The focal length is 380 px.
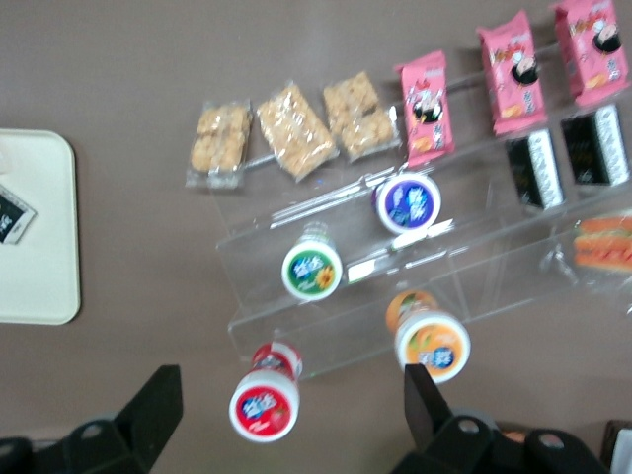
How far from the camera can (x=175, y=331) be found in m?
0.54

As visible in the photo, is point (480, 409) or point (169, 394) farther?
point (480, 409)

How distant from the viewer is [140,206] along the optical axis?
519 millimetres

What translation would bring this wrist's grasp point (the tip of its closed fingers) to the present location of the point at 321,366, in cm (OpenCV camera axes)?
(1.1, 13.1, 38.5)

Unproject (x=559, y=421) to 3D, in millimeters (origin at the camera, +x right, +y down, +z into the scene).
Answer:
(345, 266, 545)

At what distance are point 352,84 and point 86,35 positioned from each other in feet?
1.16

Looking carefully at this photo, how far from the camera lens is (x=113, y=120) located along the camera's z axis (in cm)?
50.5

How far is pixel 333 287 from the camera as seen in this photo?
35.4 cm

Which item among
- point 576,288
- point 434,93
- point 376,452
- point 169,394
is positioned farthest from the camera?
point 376,452

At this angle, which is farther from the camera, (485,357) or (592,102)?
(485,357)

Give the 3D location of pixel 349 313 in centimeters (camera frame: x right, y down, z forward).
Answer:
(4.0, 10.6, 53.0)

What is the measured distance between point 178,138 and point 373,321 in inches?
14.34

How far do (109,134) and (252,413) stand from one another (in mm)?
416

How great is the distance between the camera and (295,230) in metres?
0.52

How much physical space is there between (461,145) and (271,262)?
0.30 meters

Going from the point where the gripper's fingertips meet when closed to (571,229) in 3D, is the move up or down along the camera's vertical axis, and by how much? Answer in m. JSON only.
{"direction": "up", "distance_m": 0.061}

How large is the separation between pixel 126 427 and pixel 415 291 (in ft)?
0.98

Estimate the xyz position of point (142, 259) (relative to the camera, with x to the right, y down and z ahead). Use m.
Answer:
(-0.248, 0.030, 0.528)

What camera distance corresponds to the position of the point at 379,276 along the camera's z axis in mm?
523

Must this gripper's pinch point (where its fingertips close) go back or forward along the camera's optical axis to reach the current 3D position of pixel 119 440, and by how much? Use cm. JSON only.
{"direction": "back", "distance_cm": 6.3}

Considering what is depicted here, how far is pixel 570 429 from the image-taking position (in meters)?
0.55

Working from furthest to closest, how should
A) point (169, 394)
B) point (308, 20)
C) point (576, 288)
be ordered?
point (576, 288) > point (308, 20) > point (169, 394)

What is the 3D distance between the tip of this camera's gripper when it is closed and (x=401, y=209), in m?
0.22

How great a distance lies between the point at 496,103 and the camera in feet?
1.43

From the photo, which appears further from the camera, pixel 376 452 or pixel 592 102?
pixel 376 452

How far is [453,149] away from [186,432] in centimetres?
54.3

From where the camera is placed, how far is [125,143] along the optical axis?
50.9 centimetres
